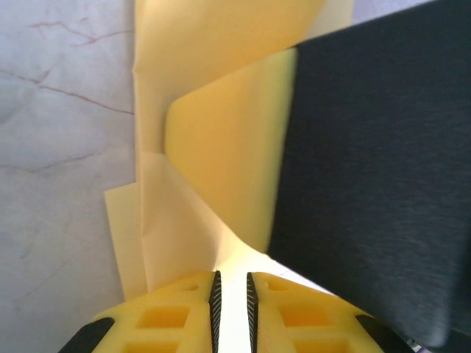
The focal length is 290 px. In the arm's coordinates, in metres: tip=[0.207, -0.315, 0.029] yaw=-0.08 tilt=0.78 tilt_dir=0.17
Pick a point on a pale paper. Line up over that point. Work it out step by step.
Pale paper: at (152, 125)
Going straight down, the gripper lands at: (210, 271)
Error right in the picture ≈ -0.018 m
Error up in the picture ≈ 0.052 m
Picture right, in the arm's axes = (cos(yaw), sin(yaw)) = (cos(-0.08), sin(-0.08)) = (0.997, -0.080)
Picture up, in the arm's axes = (-sin(yaw), cos(yaw)) = (0.080, 0.997)
Move = error right * picture right + error up * picture up = -0.018 * (0.997, -0.080) + 0.052 * (0.080, 0.997) = (-0.014, 0.053) m
New position = tip + move = (0.207, -0.315) + (-0.014, 0.053) = (0.193, -0.262) m
Length of the move = sqrt((-0.014)^2 + 0.053^2) = 0.055 m
Lined up already (within 0.02 m)? 0.055 >= 0.02, so no
